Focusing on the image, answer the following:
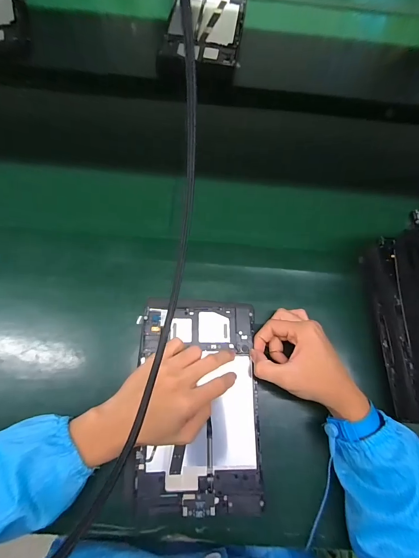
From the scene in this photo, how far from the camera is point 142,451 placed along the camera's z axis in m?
0.357

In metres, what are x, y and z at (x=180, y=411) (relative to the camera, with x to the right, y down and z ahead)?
(-0.031, 0.143, 0.321)

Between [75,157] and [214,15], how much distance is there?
574 millimetres

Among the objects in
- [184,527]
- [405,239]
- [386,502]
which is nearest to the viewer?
[386,502]

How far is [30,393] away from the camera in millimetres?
395

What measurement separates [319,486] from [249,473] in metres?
0.107

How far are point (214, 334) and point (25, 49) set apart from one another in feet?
2.315

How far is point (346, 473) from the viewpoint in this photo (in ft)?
1.169

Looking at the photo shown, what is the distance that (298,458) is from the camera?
1.308 ft

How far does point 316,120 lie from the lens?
25.16 inches

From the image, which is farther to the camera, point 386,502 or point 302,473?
point 302,473

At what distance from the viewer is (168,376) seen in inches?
12.81

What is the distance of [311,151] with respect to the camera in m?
0.667

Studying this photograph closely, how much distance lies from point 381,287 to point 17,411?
520 mm

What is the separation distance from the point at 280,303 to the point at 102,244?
11.90 inches

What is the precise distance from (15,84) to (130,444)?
0.986m

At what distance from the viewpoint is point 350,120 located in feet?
1.998

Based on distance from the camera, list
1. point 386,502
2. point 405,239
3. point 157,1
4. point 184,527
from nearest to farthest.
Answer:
1. point 386,502
2. point 184,527
3. point 405,239
4. point 157,1

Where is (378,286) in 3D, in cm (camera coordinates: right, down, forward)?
(24.2, 1.1, 42.7)

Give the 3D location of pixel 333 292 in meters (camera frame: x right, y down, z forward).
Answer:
(0.193, 0.021, 0.465)

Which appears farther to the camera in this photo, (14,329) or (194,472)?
(14,329)

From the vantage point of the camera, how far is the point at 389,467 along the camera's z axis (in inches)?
12.33

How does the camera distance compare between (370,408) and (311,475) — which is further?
(311,475)
